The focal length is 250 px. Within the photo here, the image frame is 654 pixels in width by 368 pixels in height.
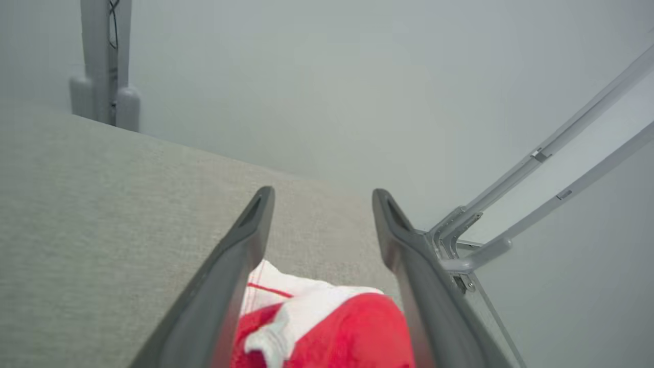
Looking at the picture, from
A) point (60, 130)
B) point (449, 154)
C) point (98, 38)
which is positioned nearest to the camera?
point (60, 130)

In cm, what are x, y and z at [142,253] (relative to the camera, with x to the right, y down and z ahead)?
(-13.3, 5.2, 17.7)

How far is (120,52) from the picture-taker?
0.430m

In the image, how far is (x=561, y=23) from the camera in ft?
1.589

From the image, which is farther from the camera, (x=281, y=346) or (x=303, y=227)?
(x=303, y=227)

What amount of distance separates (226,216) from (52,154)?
0.153m

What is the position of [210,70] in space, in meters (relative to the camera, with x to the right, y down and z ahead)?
(-0.218, -0.210, 0.470)

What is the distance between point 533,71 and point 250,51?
0.613 m

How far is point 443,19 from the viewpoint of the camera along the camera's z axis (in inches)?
18.23

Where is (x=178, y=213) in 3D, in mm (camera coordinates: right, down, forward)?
(-128, 28, 215)

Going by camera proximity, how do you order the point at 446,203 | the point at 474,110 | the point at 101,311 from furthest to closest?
the point at 446,203 > the point at 474,110 > the point at 101,311

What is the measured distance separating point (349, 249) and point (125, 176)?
8.99 inches

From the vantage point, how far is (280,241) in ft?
0.797

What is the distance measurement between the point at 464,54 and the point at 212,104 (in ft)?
1.735

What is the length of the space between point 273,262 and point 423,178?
1.962 feet

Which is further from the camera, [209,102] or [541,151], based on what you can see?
[541,151]

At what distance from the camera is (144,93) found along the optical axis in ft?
1.574

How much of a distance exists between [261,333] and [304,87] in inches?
18.16

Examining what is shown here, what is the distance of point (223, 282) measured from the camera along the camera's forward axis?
0.067 m

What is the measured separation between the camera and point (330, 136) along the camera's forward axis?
59.3cm

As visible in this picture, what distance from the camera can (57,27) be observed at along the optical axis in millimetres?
381

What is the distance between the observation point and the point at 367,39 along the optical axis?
1.543 feet

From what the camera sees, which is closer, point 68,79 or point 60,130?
point 60,130
